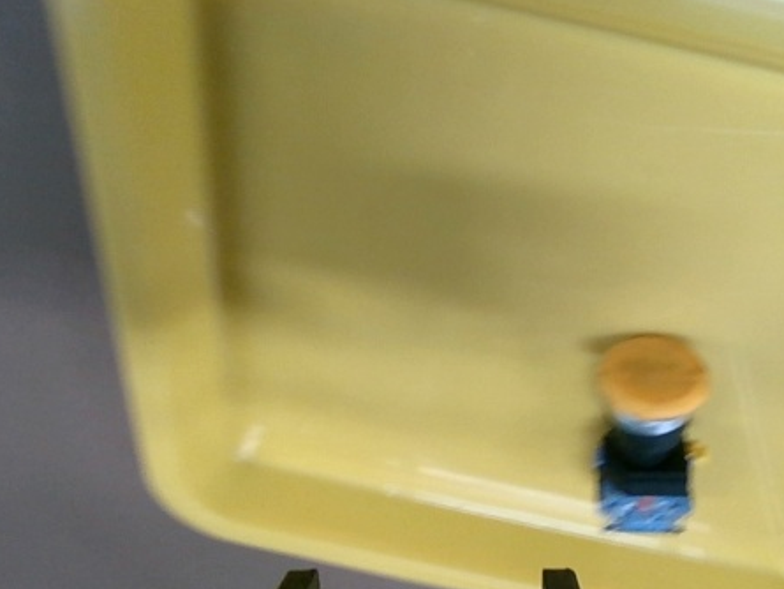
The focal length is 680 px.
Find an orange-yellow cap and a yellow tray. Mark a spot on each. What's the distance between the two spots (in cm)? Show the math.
Orange-yellow cap: at (652, 376), depth ≈ 23.5 cm
Yellow tray: at (402, 164), depth ≈ 21.9 cm
Offset across the image ≈ 10.9 cm
Depth offset = 23.5 - 21.9 = 1.6 cm
Distance = √(offset across the image² + depth offset²) = √(10.9² + 1.6²) = 11.0 cm
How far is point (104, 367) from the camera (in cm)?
29.4
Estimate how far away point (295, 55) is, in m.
0.202
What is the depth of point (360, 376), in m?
0.279
